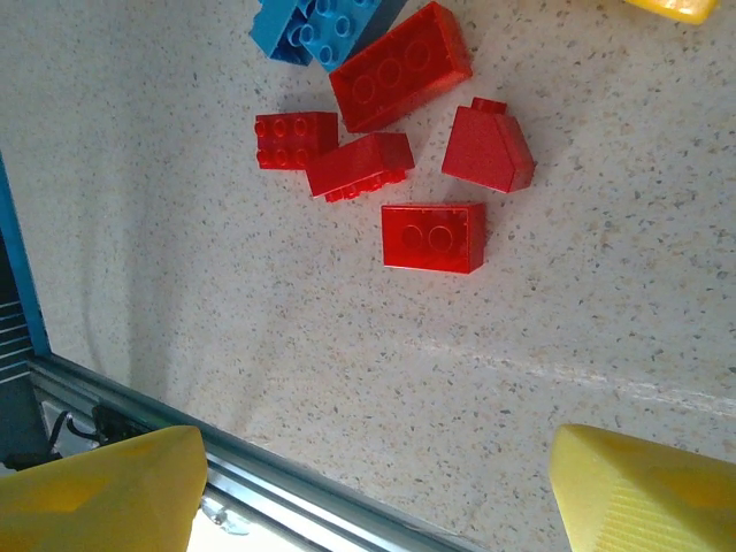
<question>How far from the camera would you say the counter at pixel 575,299 is? Answer in meters.</question>
<answer>0.209 meters</answer>
<question>what depth is pixel 415,69 at
Answer in meters.</question>
<answer>0.202 meters</answer>
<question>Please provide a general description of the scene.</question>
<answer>Several toy building bricks, most of them red, lie on a pale speckled surface, with blue ones and part of a yellow item near the upper edge. Two yellow gripper fingers reach in from the lower corners. A metallic rail runs along the lower left side of the surface.</answer>
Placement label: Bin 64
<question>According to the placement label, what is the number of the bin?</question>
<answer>Bin 64</answer>
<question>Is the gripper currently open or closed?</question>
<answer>The gripper is open, with its two fingers held wide apart.</answer>
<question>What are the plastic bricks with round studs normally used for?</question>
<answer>They are normally used as toys for building structures by fitting them together.</answer>
